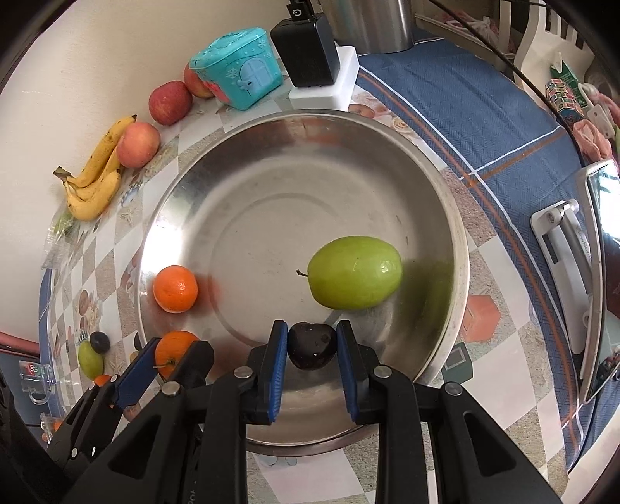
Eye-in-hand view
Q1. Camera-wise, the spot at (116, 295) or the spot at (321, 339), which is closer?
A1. The spot at (321, 339), I think.

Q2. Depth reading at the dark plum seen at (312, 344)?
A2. About 116 millimetres.

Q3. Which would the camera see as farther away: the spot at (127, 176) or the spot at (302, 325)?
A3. The spot at (127, 176), it's more distant.

